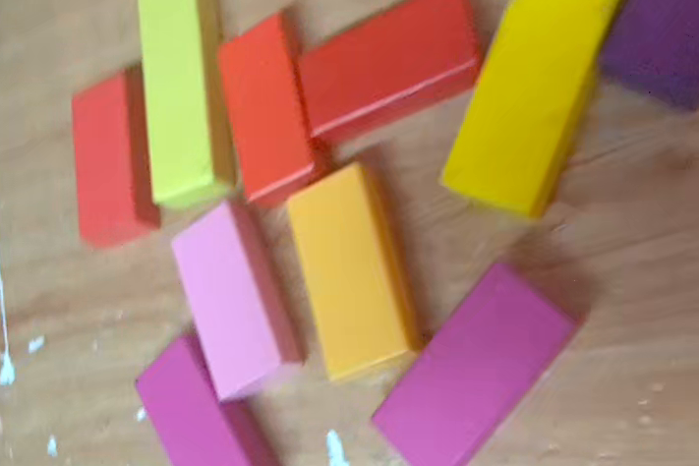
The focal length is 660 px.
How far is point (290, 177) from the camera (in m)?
0.232
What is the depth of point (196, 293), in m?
0.245
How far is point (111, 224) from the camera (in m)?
0.268
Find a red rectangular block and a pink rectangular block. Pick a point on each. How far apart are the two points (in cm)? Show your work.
Red rectangular block: pixel (256, 58), depth ≈ 24.5 cm
Pink rectangular block: pixel (243, 324), depth ≈ 23.3 cm
Gap in the image plane ≈ 9.1 cm
Depth gap = 24.5 - 23.3 = 1.2 cm
Distance = √(gap in the image plane² + depth gap²) = √(9.1² + 1.2²) = 9.2 cm
